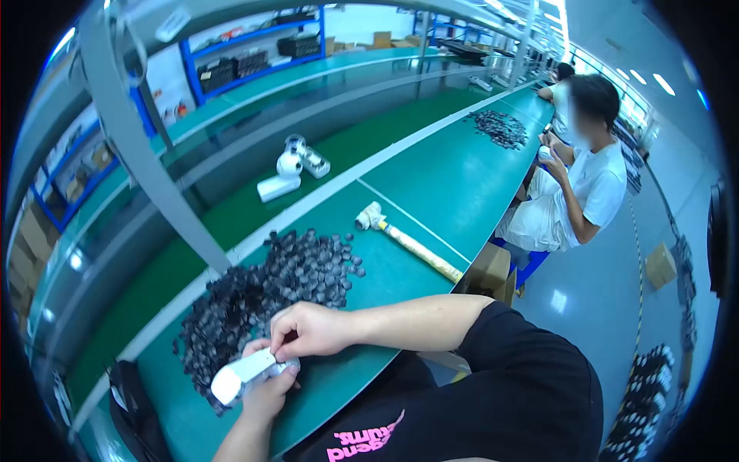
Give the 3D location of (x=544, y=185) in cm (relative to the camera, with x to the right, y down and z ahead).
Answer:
(98.7, -28.8, 101.6)

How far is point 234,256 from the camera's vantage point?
45.4 centimetres

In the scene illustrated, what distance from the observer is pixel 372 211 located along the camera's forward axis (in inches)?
19.72

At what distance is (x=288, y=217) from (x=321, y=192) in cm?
10.7

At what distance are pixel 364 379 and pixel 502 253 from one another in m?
1.007

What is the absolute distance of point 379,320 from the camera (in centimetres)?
31.0

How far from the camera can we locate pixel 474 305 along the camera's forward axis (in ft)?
1.145

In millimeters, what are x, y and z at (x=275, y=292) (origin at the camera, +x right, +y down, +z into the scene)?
(-172, 103, 410)

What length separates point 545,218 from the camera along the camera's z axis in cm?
85.8

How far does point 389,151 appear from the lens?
26.02 inches

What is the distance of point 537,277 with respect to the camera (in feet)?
3.884

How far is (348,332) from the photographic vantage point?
0.963ft

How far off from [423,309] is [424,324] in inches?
0.89

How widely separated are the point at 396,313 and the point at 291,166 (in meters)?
0.397

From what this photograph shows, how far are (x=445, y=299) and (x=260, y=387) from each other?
296mm

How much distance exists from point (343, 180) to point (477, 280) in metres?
0.889

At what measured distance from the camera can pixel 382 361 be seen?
14.57 inches

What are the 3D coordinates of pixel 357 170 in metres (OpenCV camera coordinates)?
(-0.024, -0.178, 0.615)
